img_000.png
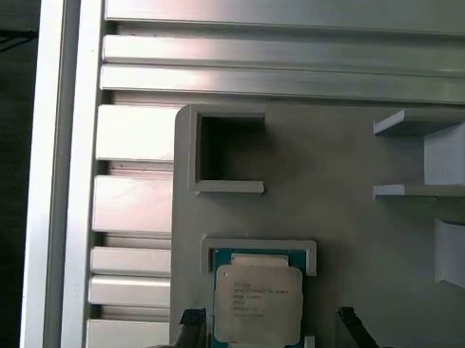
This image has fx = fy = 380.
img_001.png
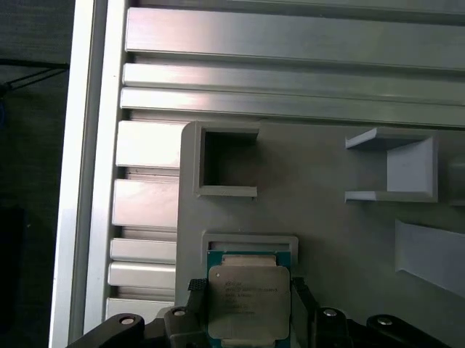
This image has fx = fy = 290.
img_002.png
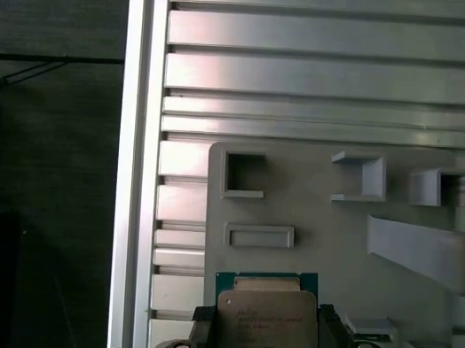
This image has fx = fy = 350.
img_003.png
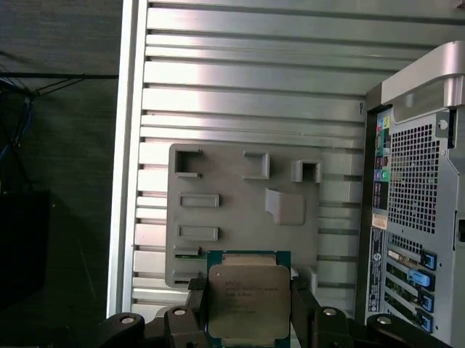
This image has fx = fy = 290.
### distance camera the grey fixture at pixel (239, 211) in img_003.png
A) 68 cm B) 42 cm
B

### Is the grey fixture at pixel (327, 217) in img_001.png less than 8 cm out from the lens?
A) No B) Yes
A

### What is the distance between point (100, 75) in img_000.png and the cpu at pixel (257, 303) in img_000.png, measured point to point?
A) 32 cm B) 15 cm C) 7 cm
B

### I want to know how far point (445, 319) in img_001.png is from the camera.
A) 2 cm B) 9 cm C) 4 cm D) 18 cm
D

